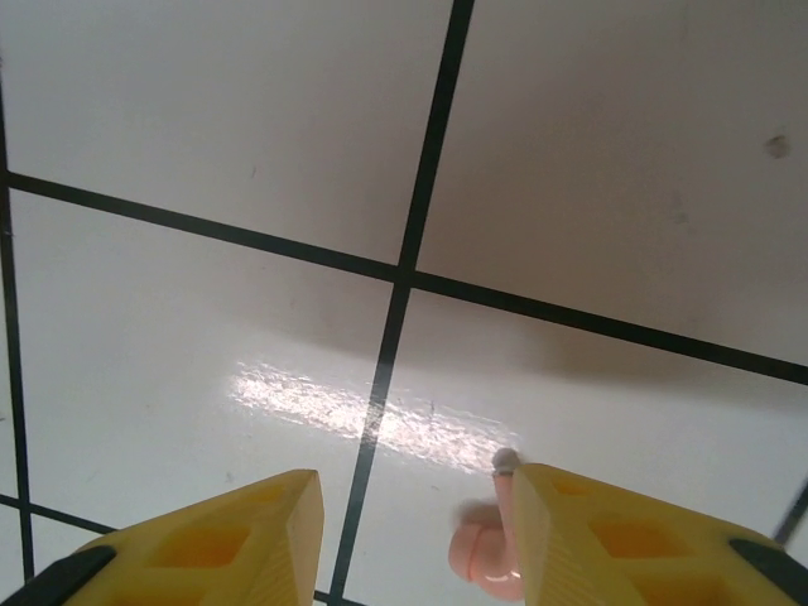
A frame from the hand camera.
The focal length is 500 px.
direction to move the pink earbud at (481, 549) to reach the white tile at (702, 436), left or right: right
The answer for where the white tile at (702, 436) is vertically in the image relative to the pink earbud at (481, 549) is up.
